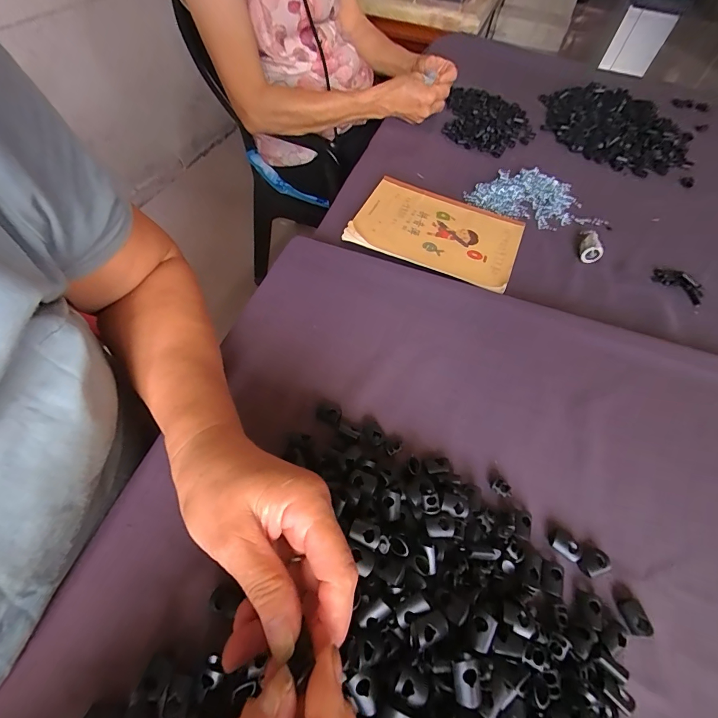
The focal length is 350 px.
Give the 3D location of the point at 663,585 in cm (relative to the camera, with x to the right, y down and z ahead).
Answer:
(22.0, 16.4, 25.5)

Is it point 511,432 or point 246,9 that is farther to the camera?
point 246,9

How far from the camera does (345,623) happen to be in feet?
0.527

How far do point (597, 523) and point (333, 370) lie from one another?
248mm

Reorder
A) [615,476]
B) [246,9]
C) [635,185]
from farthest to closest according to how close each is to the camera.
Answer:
[635,185], [246,9], [615,476]

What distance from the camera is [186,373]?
0.244 m

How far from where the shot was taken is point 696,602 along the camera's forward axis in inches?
9.87

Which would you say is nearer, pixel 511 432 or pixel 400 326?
pixel 511 432

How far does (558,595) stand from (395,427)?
16.0 centimetres

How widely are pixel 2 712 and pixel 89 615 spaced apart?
53mm

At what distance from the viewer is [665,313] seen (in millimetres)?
436

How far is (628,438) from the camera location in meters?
0.313

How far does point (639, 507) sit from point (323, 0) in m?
0.897

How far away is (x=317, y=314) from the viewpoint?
1.190ft

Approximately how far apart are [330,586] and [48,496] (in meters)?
0.158

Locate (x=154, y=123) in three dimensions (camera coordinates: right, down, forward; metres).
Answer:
(-0.746, -0.858, 1.286)

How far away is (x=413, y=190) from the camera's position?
507 mm

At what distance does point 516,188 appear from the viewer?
542 mm

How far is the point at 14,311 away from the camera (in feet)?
0.534

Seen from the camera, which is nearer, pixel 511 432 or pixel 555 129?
pixel 511 432

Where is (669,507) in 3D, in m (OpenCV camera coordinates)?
(0.253, 0.121, 0.287)

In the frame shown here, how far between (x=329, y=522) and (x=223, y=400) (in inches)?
4.55

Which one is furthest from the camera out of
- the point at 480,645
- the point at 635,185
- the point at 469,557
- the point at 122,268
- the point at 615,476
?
the point at 635,185
